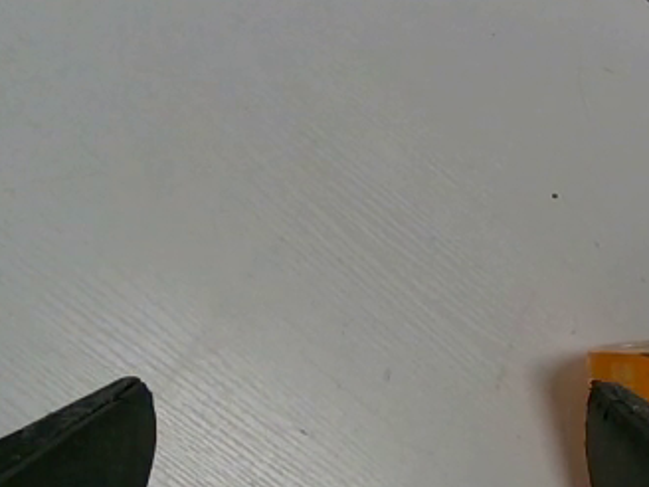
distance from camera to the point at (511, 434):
15.3 inches
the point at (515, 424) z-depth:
15.4 inches
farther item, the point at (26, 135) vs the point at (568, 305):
the point at (568, 305)
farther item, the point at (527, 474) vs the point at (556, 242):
the point at (556, 242)
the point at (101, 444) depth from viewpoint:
4.9 inches
